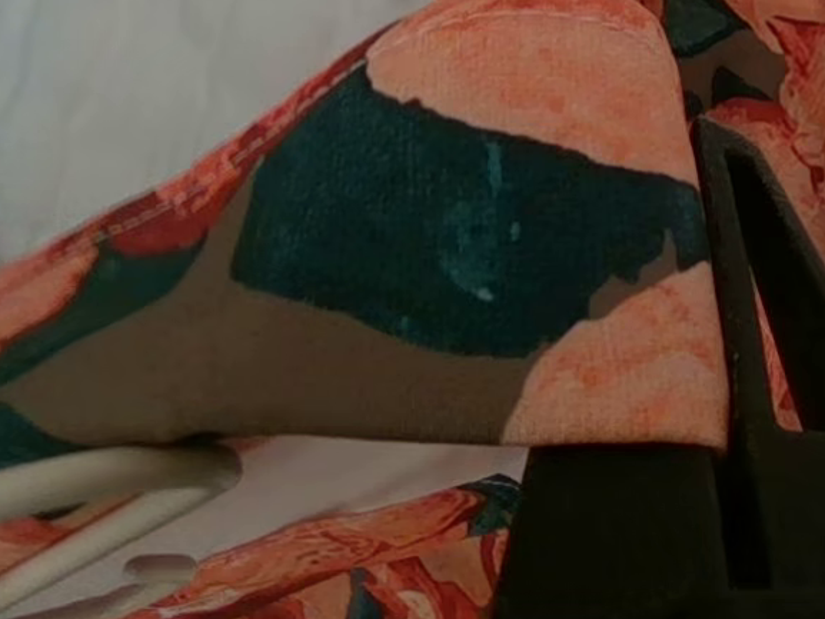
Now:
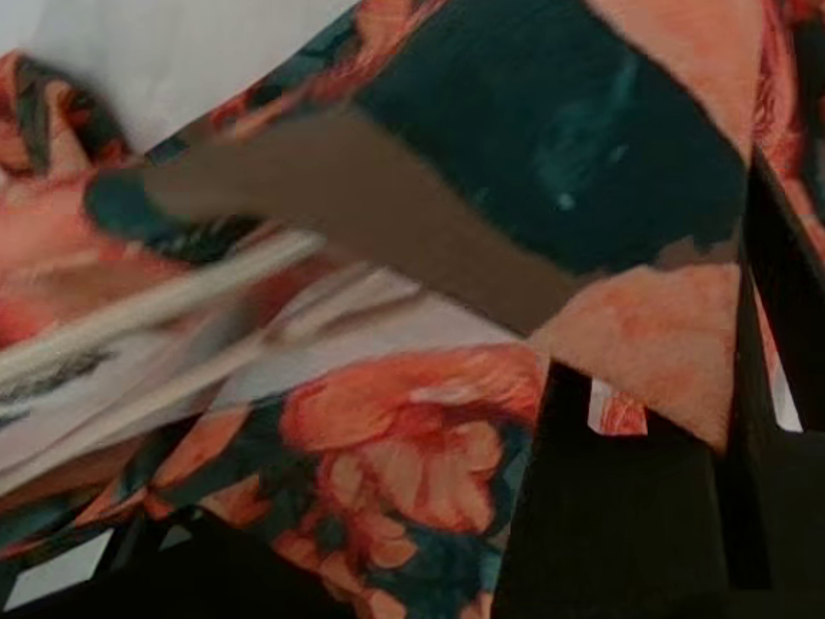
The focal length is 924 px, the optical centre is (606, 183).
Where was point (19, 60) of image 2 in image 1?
out of view
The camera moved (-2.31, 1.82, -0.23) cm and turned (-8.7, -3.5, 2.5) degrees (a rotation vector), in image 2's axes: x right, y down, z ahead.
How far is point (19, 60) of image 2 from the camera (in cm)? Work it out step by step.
In image 1: out of view, so can't triangulate
Depth ≈ 49.5 cm
